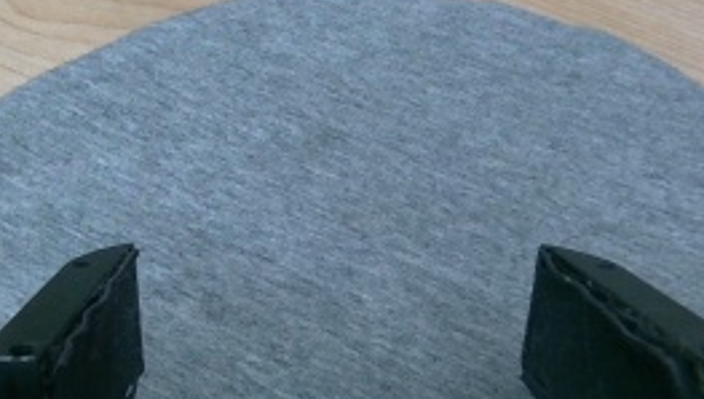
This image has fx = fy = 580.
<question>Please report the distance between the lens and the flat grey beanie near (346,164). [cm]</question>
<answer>13.3 cm</answer>
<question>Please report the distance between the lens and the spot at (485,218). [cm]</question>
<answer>12.9 cm</answer>
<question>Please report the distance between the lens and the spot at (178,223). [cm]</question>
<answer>12.3 cm</answer>
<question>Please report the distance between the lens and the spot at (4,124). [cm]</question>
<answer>12.6 cm</answer>
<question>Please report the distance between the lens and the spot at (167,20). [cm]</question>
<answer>14.4 cm</answer>
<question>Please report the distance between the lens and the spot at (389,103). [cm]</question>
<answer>14.0 cm</answer>
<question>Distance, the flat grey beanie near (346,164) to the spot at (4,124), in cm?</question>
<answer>7.9 cm</answer>
